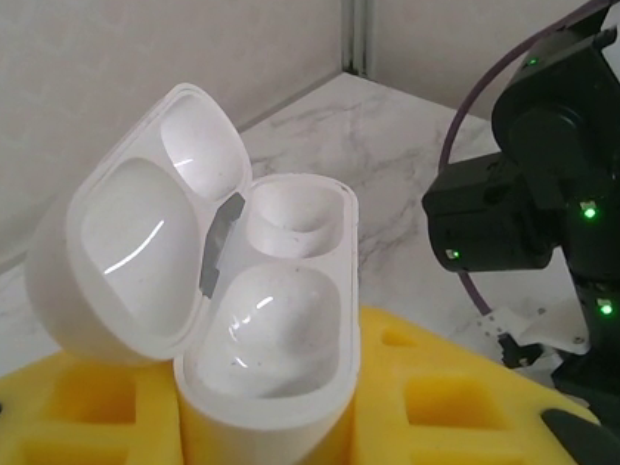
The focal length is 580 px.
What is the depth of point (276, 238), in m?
0.094
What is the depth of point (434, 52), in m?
0.794
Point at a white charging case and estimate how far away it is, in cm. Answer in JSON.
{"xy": [200, 266], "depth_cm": 8.1}
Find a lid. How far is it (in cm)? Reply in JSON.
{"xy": [121, 273], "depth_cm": 6.8}
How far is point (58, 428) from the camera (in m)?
0.061
